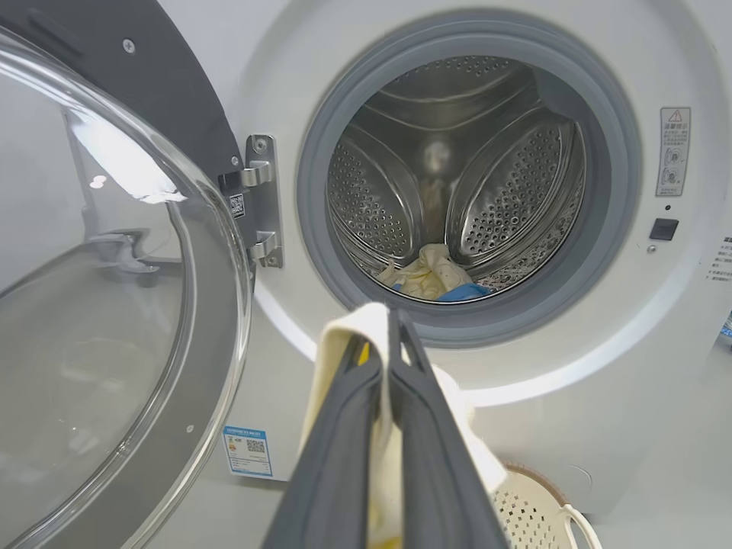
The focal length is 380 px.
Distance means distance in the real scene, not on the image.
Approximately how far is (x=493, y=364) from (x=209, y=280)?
34.1cm

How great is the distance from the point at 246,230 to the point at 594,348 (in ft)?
1.317

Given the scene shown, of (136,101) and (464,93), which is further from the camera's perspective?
(464,93)

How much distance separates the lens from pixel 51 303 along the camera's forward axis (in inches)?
8.10

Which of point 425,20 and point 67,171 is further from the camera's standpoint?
point 425,20

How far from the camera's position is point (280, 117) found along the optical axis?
0.351 metres

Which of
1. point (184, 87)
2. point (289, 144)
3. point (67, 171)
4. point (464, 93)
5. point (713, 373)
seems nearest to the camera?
point (67, 171)

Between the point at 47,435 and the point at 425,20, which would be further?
the point at 425,20

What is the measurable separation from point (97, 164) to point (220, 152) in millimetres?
124

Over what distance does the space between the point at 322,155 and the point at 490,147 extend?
40.9 centimetres

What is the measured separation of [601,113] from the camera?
0.309 m

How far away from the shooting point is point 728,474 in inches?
24.64

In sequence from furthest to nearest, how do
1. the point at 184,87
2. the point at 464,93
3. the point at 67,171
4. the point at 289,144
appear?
the point at 464,93 → the point at 289,144 → the point at 184,87 → the point at 67,171

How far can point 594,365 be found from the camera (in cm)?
41.6

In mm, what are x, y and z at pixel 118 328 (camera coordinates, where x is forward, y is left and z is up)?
(251, 163, -35)

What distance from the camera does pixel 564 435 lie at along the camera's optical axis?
0.466 m

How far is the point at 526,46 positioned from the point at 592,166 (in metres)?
0.143

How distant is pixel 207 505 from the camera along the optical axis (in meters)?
0.578

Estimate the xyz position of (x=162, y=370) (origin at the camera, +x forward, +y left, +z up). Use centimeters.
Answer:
(30.0, 15.9, -7.6)

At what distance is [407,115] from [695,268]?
0.455 m

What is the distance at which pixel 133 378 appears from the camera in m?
0.277

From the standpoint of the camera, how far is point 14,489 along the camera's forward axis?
21.7 centimetres

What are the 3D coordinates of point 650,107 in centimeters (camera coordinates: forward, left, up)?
(30.5, -25.0, 14.7)
